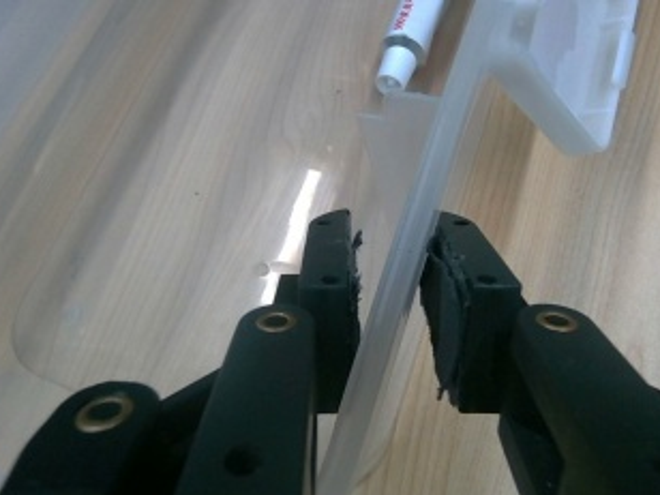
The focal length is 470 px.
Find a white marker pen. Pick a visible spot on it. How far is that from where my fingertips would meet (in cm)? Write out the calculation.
Where the fingertips would meet: pixel (395, 265), depth ≈ 11.2 cm
White marker pen: pixel (414, 39), depth ≈ 19.4 cm
Forward = object depth - fingertip depth = 19.4 - 11.2 = 8.2 cm
Right of the fingertips ≈ 1.6 cm
Down from the fingertips ≈ -9.3 cm
Straight-line distance = sqrt(forward^2 + right^2 + down^2) = sqrt(8.2^2 + 1.6^2 + (-9.3)^2) = 12.5 cm
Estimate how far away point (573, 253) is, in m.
0.17
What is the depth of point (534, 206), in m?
0.18
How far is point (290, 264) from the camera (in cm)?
19.4
